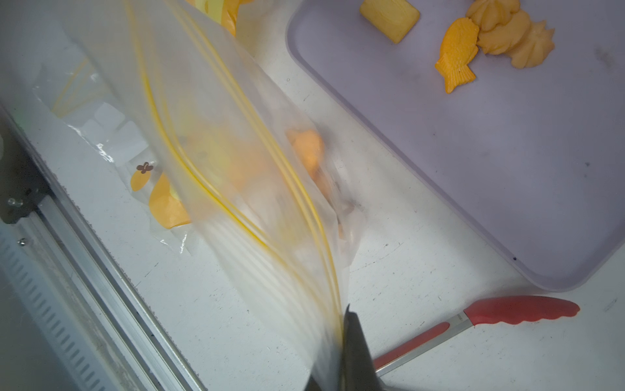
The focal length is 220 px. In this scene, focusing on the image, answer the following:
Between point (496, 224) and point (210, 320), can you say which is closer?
point (496, 224)

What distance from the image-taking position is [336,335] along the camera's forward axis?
82 mm

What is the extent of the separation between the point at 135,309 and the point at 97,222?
0.117 m

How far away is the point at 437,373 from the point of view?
0.736ft

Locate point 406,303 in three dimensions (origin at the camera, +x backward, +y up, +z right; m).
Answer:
(-0.231, -0.100, 0.090)

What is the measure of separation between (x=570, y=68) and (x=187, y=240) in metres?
0.447

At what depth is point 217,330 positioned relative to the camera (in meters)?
0.261

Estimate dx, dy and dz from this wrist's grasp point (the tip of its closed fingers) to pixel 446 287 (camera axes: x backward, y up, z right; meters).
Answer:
(-0.132, -0.032, 0.124)

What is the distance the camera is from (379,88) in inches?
9.49

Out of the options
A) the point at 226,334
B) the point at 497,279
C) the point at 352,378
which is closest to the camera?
the point at 352,378

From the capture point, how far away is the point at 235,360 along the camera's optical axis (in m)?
0.259

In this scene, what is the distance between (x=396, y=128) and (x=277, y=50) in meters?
0.163

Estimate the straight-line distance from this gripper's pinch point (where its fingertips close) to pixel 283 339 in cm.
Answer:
19.1

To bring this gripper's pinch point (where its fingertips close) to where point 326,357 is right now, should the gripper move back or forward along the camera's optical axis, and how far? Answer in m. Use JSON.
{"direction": "back", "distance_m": 0.025}

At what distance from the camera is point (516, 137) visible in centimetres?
22.2

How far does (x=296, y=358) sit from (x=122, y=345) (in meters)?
0.225

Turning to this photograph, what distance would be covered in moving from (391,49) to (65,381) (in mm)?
553

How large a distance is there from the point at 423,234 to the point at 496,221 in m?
0.072

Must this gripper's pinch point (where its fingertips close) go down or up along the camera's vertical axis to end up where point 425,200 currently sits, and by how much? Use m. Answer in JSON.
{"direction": "up", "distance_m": 0.052}

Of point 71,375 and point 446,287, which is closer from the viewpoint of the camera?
point 446,287

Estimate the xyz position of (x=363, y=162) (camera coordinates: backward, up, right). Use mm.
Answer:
(-243, 41, 47)

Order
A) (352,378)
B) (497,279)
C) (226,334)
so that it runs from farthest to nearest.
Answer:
(226,334), (497,279), (352,378)

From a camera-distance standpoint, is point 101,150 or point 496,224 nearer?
point 496,224

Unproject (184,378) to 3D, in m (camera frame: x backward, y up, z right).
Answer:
(-0.266, -0.201, -0.168)

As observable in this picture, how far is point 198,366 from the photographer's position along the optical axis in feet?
0.867

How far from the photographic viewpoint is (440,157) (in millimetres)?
231

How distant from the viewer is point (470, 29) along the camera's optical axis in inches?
8.66
